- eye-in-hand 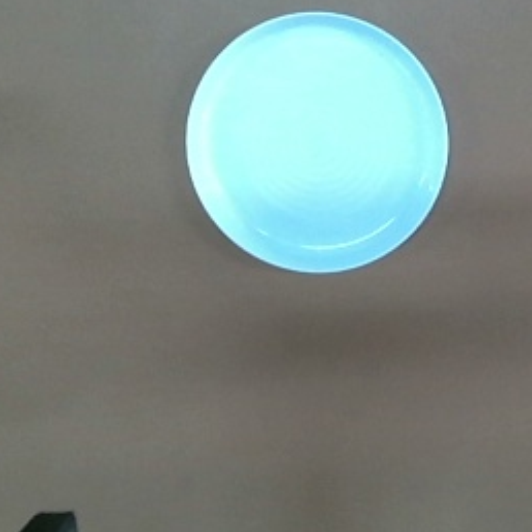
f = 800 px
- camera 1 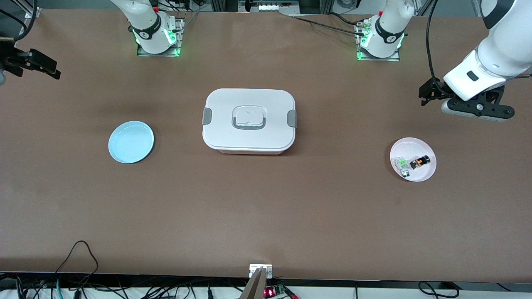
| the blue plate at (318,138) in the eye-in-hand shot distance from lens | 0.577 m |
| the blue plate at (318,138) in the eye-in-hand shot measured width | 0.185 m |
